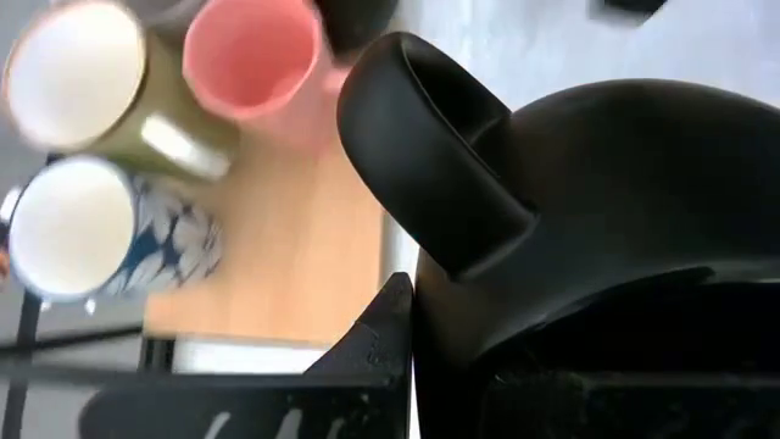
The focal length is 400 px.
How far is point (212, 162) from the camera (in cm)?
25.1
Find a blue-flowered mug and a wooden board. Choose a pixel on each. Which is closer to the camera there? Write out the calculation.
Blue-flowered mug: pixel (110, 238), depth ≈ 22.1 cm
Wooden board: pixel (288, 292), depth ≈ 30.7 cm
Compare the depths: 22.1 < 30.7
Answer: blue-flowered mug
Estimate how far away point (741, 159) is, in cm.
6.7
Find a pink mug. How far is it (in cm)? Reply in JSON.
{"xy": [263, 77], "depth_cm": 29.9}
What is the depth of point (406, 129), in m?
0.068
